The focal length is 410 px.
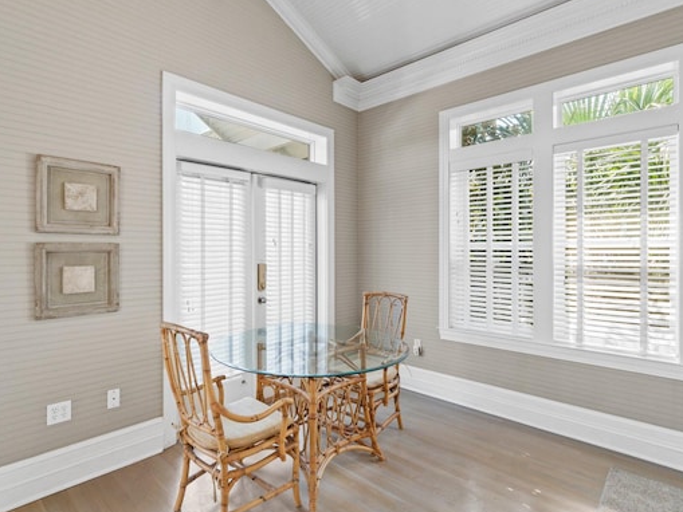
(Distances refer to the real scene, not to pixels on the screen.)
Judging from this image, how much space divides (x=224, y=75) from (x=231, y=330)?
2.10m

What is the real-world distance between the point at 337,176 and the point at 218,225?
5.00ft

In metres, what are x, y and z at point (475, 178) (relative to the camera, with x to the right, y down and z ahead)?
(1.19, -0.69, 3.71)

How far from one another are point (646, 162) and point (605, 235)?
537 millimetres

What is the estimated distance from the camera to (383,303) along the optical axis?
4.34m

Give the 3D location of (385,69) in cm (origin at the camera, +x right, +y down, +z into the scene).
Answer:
(45, -194, 421)

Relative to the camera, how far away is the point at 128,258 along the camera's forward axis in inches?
104

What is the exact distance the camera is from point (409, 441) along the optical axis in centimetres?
302

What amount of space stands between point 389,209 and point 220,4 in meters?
2.40

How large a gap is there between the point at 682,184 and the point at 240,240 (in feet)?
10.4

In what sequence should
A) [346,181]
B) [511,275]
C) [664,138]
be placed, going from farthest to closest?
[346,181], [511,275], [664,138]

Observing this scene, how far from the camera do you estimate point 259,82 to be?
347 cm

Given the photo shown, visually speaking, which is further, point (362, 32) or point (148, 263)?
point (362, 32)

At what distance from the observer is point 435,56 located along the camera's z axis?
380 centimetres

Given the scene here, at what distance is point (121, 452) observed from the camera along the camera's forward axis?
257 cm

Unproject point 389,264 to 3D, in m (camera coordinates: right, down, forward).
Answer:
(0.49, 0.09, 4.29)

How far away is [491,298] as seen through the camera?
3.63m

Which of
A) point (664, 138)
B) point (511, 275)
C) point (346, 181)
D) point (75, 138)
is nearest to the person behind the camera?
point (75, 138)

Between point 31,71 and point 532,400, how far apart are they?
13.6 feet

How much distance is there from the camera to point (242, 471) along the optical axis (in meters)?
1.93

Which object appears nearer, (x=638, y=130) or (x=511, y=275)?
(x=638, y=130)

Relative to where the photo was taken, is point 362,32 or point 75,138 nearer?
point 75,138

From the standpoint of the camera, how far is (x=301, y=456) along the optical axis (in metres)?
2.53
